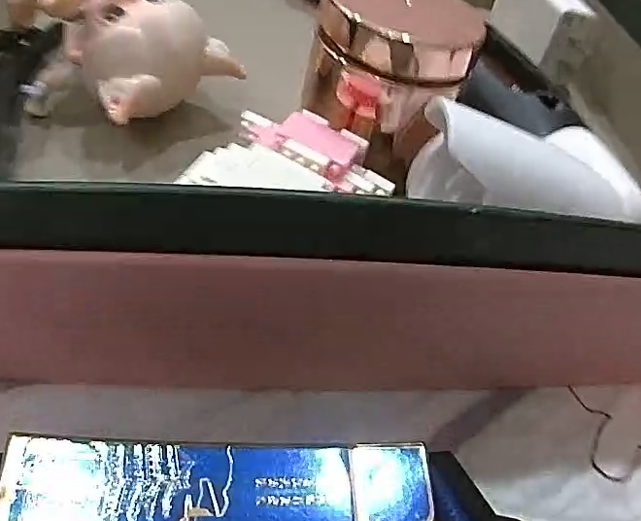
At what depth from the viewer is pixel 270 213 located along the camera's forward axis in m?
0.094

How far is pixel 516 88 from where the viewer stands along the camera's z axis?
0.691 feet

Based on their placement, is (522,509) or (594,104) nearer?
(522,509)

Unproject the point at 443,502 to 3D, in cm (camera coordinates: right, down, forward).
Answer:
(2.4, 4.3, 10.2)

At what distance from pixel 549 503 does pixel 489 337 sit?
44 mm

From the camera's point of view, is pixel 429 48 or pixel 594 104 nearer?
pixel 429 48

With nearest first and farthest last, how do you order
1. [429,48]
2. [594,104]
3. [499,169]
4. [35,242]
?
[35,242]
[499,169]
[429,48]
[594,104]

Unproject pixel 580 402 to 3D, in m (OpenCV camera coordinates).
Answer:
(0.072, 0.037, 0.149)

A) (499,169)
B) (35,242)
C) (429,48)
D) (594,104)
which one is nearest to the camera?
(35,242)

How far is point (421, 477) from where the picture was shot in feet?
0.345

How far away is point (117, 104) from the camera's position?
15.2 cm

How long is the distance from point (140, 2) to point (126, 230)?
0.098m

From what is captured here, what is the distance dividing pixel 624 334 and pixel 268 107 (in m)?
0.129

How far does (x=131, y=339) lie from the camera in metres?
0.112

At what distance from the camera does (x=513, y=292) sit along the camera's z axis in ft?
0.380

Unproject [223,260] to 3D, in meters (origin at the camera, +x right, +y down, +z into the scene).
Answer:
(-0.016, 0.000, 0.099)

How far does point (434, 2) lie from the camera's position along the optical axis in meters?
0.154

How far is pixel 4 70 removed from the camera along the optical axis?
0.545 feet

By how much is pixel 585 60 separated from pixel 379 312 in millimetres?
219

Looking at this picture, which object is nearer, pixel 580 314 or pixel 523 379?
pixel 580 314

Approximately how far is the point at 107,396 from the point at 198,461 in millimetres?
34

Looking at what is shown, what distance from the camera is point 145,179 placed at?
0.531 ft

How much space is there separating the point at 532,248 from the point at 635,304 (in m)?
0.040
